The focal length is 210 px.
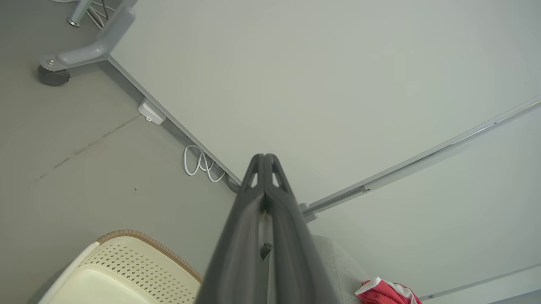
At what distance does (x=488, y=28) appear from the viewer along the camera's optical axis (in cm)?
55.5

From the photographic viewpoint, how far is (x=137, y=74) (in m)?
0.677

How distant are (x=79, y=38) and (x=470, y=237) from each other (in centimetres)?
190.2

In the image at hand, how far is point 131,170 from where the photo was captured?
597 millimetres

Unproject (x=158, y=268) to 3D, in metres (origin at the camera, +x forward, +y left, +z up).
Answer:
(0.424, 0.236, -0.260)

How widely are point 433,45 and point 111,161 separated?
3.211ft

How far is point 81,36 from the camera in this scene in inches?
26.82

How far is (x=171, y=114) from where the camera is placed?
0.747 meters

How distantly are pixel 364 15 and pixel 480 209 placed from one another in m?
1.020

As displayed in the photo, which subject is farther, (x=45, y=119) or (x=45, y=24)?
(x=45, y=24)

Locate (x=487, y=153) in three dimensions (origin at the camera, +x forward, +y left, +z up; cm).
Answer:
(75.7, -82.8, -3.2)

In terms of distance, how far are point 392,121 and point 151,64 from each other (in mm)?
829

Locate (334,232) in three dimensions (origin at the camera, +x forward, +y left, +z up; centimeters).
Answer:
(104.6, -32.2, -44.3)

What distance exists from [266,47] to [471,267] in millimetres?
1661

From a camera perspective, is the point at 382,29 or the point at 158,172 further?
the point at 158,172

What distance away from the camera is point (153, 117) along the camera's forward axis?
0.751m

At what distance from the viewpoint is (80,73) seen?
0.612 m

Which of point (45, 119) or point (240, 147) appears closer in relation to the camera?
point (45, 119)

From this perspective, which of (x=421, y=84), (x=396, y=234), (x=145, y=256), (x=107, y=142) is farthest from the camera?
(x=396, y=234)

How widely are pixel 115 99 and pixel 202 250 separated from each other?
0.570 metres

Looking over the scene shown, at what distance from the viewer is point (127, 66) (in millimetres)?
665

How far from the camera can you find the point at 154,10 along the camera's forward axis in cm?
57.9

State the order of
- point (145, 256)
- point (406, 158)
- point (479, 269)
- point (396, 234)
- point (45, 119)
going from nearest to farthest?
point (145, 256), point (45, 119), point (406, 158), point (396, 234), point (479, 269)
